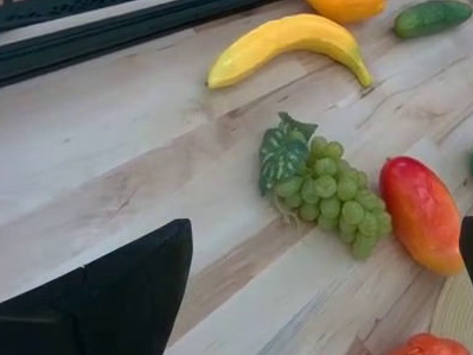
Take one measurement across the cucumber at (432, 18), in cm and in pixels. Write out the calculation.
Physical size ≈ 4.6 cm
Opposite edges: (428, 0), (436, 33)
Size in pixels = √((436 - 428)² + (33 - 0)²) = 34 px
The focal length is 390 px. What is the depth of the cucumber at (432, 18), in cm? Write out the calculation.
Distance from the camera = focal length × physical size / size in pixels = 390 × 4.6 / 34 = 52.8 cm
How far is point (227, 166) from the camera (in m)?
0.334
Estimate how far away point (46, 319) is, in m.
0.054
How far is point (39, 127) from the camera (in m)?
0.284
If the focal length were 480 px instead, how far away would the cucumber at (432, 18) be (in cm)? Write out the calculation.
Distance from the camera = focal length × physical size / size in pixels = 480 × 4.6 / 34 = 64.9 cm
